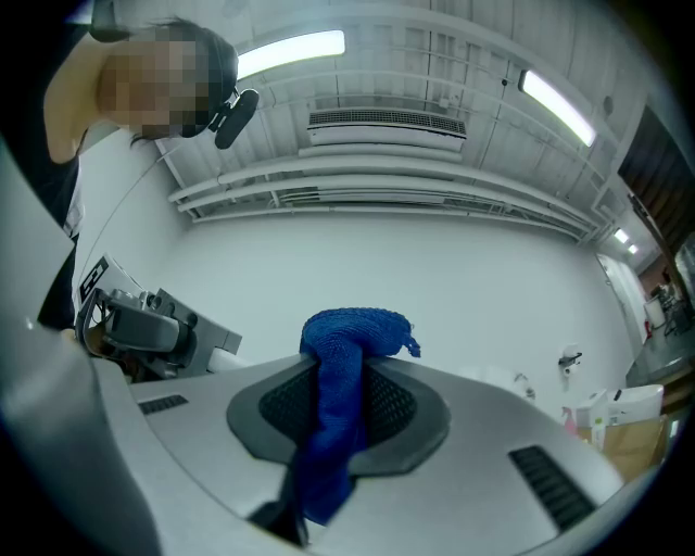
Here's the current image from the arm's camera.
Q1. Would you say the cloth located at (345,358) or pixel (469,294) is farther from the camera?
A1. I'd go with pixel (469,294).

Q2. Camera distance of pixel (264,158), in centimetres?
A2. Depth: 140.7 centimetres.

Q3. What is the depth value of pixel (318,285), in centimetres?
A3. The depth is 113.5 centimetres.

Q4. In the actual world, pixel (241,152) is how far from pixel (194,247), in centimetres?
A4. Somewhere around 119.6 centimetres.

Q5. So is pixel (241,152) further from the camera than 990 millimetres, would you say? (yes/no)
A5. yes

